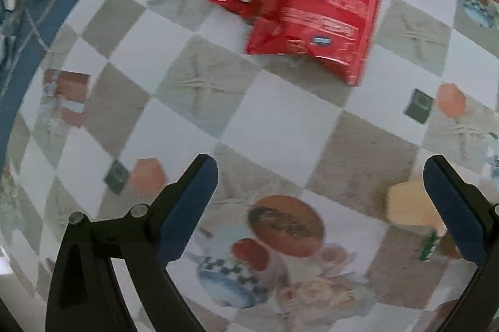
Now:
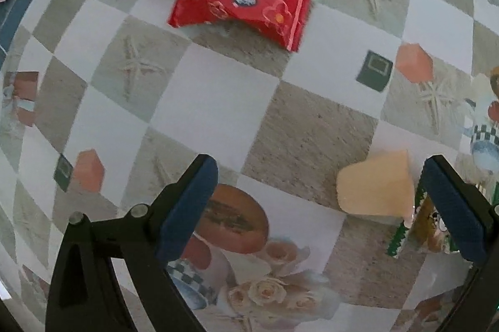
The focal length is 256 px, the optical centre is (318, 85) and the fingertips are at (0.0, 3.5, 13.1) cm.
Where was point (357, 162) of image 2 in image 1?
[402, 181]
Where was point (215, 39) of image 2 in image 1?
[284, 68]
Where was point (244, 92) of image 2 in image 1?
[310, 118]
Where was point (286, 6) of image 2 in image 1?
[354, 47]
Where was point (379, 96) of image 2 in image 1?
[421, 128]
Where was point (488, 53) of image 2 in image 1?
out of view
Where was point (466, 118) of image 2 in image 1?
[489, 149]
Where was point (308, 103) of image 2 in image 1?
[364, 131]
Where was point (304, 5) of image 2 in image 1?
[366, 46]
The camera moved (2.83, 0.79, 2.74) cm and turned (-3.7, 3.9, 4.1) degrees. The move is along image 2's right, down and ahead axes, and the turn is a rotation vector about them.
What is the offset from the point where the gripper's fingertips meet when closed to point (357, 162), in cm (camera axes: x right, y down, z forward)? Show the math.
Same point in image 1: (402, 181)
Lens distortion: too large to triangulate
Depth by eye ≈ 14.5 cm
Right of the camera ≈ 2.3 cm
Down from the camera ≈ 4.5 cm
From the fingertips = (right, down, depth) - fingertips = (2.3, 4.5, 14.5) - (0.0, 3.5, 13.1) = (2.3, 1.0, 1.4) cm
Would closing now pinch that exact spot? maybe
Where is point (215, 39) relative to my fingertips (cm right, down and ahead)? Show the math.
Same point in image 1: (284, 68)
Lens distortion: too large to triangulate
Depth by eye ≈ 15.3 cm
Right of the camera ≈ -6.7 cm
Down from the camera ≈ -3.0 cm
From the fingertips = (right, down, depth) - fingertips = (-6.7, -3.0, 15.3) - (0.0, 3.5, 13.1) = (-6.7, -6.5, 2.2) cm
Would closing now pinch that exact spot? no
